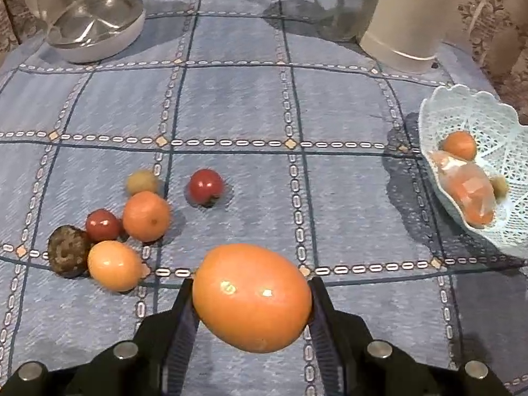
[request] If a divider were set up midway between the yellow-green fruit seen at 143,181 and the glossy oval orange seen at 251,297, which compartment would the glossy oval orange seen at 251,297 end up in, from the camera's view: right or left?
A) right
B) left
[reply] A)
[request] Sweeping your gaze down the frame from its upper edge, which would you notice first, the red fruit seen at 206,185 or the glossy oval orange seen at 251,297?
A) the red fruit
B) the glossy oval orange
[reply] A)
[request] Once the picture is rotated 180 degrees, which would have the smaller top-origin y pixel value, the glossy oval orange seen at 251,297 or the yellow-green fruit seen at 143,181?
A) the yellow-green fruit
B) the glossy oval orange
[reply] B)
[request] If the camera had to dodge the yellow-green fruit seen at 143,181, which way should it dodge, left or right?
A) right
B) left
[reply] A)
